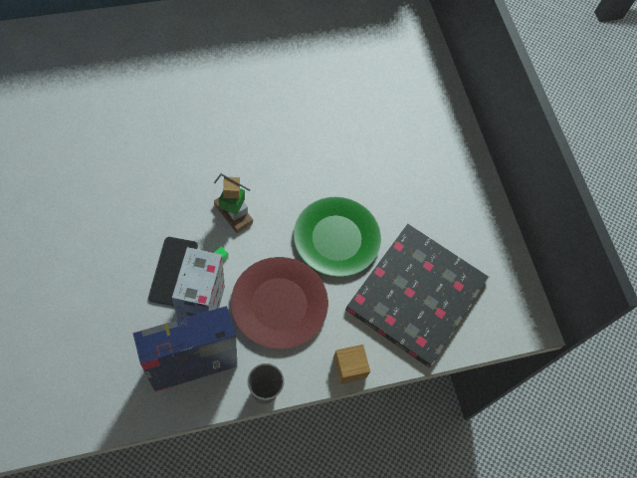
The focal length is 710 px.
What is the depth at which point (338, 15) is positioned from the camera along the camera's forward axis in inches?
69.55

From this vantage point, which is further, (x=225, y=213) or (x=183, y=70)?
(x=183, y=70)

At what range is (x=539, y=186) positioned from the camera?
1.44 meters

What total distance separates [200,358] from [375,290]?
39.4 cm

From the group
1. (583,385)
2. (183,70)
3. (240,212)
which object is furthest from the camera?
(583,385)

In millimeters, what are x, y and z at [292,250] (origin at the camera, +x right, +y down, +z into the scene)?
(-55, 24, 1489)

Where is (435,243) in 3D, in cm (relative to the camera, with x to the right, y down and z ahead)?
(24.6, 0.9, 150.0)

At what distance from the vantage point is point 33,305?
139.1 cm

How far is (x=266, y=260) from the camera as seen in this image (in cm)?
145.7

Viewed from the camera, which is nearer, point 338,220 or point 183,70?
point 338,220

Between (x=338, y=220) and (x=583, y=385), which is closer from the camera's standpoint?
(x=338, y=220)

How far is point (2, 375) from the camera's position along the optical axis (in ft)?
4.36

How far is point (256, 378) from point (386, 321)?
0.28 metres

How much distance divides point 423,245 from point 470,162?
25.6 cm

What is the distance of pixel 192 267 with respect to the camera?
1277 millimetres

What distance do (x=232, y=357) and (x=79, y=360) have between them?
30.3cm

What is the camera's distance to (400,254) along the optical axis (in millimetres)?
1482

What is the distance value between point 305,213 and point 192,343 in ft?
1.44

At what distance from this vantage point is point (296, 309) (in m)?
1.43

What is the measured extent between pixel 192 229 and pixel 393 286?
1.423 feet

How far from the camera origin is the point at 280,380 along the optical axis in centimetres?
131.0

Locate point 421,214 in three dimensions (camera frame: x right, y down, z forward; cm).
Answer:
(22.4, -5.3, 155.2)

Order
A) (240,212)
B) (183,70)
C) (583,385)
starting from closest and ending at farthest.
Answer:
(240,212) < (183,70) < (583,385)
